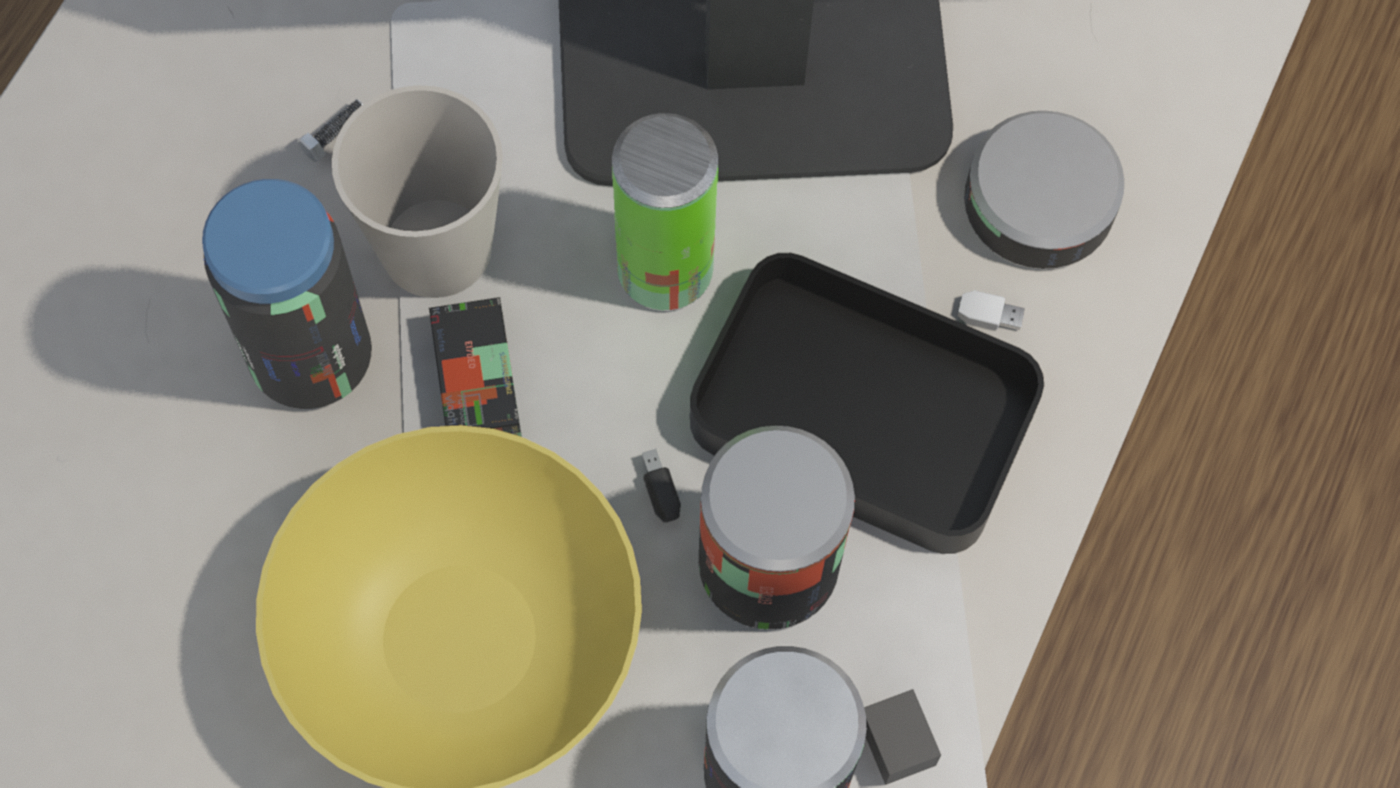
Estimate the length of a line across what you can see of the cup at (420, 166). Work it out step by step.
Real size ≈ 11.2 cm
Endpoints: (377, 96), (484, 269)
Size in pixels = √((484 − 377)² + (269 − 96)²) = 203 px
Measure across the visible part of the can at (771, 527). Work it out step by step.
Real size ≈ 7.1 cm
Endpoints: (700, 524), (848, 531)
Size in pixels = √((848 − 700)² + (531 − 524)²) = 148 px
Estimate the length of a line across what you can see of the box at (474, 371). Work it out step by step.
Real size ≈ 3.9 cm
Endpoints: (438, 377), (510, 366)
Size in pixels = √((510 − 438)² + (377 − 366)²) = 73 px
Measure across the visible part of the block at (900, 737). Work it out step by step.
Real size ≈ 3.9 cm
Endpoints: (885, 699), (914, 773)
Size in pixels = √((914 − 885)² + (773 − 699)²) = 79 px
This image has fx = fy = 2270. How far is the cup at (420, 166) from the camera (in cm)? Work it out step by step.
Distance from the camera = focal length × real size / size in pixels = 2270 × 11.2 / 203 = 125.2 cm
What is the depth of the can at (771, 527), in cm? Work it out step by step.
Distance from the camera = focal length × real size / size in pixels = 2270 × 7.1 / 148 = 108.9 cm
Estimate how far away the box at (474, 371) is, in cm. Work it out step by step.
Distance from the camera = focal length × real size / size in pixels = 2270 × 3.9 / 73 = 121.3 cm
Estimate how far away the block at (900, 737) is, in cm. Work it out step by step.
Distance from the camera = focal length × real size / size in pixels = 2270 × 3.9 / 79 = 112.1 cm
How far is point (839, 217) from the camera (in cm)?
126.8
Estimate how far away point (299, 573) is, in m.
1.145
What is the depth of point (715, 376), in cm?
122.8
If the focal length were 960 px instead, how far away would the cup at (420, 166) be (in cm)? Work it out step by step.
Distance from the camera = focal length × real size / size in pixels = 960 × 11.2 / 203 = 53.0 cm
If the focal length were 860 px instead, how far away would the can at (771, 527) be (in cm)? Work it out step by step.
Distance from the camera = focal length × real size / size in pixels = 860 × 7.1 / 148 = 41.3 cm
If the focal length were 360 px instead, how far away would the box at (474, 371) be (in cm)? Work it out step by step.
Distance from the camera = focal length × real size / size in pixels = 360 × 3.9 / 73 = 19.2 cm
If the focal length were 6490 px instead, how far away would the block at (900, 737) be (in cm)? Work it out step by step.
Distance from the camera = focal length × real size / size in pixels = 6490 × 3.9 / 79 = 320.4 cm
